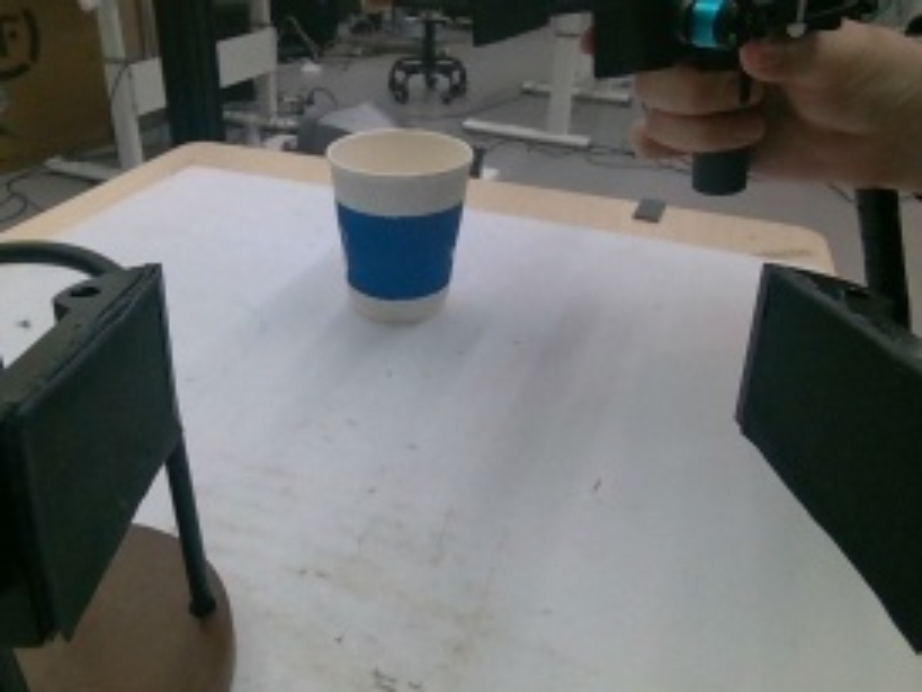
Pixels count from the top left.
Prompt: I'd like the real length of the cup at pixel <410, 278>, please. Roughly is fine. Spell it out.
Response: Four inches

Prompt: Quick one: is the cup at pixel <410, 278> under 1.3 inches wide? Yes or no?
Response: No

